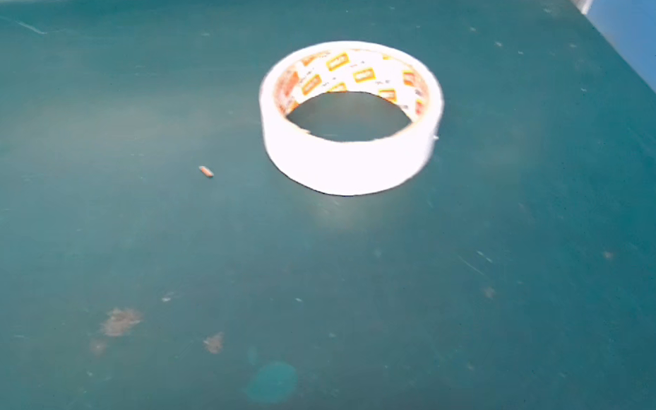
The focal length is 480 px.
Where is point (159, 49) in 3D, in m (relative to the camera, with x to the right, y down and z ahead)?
(-0.113, -0.095, 0.321)

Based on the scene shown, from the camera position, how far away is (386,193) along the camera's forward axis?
23.7 cm

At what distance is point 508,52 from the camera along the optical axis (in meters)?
0.320

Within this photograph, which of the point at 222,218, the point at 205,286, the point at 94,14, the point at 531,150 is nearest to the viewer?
the point at 205,286

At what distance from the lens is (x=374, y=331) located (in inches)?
7.34

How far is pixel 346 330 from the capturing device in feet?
0.610

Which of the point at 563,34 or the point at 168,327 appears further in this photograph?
the point at 563,34

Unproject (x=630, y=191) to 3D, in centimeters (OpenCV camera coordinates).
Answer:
(14.3, -0.4, 24.0)

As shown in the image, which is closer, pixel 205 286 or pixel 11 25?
pixel 205 286

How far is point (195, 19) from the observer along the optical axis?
1.139ft

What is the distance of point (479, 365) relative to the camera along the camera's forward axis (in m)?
0.178

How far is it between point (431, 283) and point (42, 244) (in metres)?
0.176

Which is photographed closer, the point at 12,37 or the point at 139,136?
the point at 139,136

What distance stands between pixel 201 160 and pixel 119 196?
4.5 cm

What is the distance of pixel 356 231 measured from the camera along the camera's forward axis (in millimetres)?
221

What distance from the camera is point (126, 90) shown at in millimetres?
292

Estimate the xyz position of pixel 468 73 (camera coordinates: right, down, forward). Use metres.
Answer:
(0.083, -0.072, 0.304)

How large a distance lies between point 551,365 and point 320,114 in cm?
16.6

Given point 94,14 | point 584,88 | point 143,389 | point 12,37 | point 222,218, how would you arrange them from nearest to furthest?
1. point 143,389
2. point 222,218
3. point 584,88
4. point 12,37
5. point 94,14

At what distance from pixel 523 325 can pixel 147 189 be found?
0.181 metres

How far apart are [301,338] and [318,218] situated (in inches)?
2.38

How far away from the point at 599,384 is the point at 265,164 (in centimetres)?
17.1

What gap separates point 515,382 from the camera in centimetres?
17.4
